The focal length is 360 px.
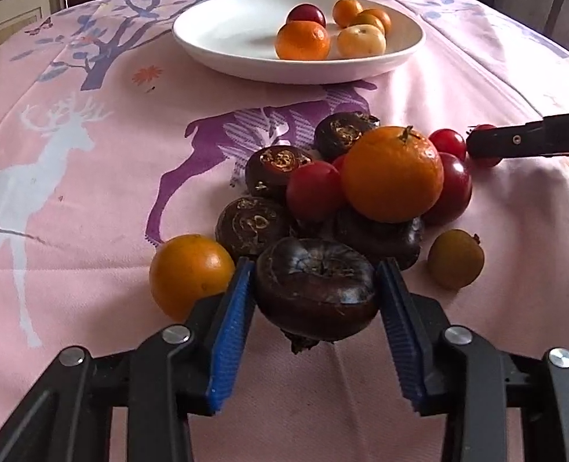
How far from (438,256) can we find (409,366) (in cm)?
9.6

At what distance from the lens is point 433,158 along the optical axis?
0.141 m

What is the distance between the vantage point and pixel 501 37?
381mm

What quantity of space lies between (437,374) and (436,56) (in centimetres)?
37.3

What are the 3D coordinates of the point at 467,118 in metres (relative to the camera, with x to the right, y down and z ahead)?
(0.151, -0.090, 0.257)

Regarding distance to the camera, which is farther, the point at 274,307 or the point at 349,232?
the point at 349,232

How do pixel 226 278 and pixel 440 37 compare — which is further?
pixel 440 37

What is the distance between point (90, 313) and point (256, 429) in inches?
3.70

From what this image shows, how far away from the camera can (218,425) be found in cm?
12.3

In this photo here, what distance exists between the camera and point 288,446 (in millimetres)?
118

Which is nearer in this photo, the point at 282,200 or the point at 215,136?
the point at 282,200

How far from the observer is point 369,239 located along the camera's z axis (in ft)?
0.525

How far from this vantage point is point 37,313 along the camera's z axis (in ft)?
0.486

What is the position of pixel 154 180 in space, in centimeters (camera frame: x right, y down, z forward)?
(-8.2, -2.9, 21.2)

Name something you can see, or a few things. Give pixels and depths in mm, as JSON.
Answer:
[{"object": "white dish", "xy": [228, 30], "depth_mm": 347}, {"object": "cloth", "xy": [30, 146], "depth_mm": 232}, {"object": "big orange", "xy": [393, 174], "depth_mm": 138}, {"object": "dark fruit", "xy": [314, 289], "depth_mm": 107}]

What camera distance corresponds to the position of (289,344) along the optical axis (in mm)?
148

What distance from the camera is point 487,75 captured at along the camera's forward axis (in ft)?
1.011

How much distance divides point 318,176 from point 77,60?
364mm
